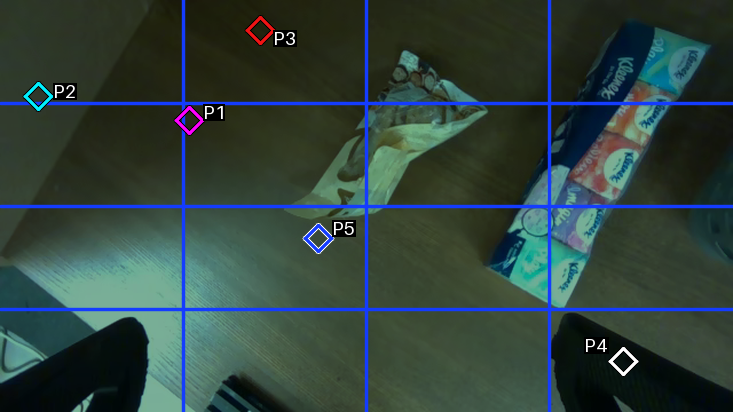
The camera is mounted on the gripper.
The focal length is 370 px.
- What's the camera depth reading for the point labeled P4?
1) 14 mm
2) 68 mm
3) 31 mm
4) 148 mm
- 2
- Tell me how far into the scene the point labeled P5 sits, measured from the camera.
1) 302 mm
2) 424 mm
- 2
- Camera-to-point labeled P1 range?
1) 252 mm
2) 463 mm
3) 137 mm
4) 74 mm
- 2
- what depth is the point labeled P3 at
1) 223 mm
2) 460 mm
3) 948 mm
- 2
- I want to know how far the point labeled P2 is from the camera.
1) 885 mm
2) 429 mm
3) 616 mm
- 2
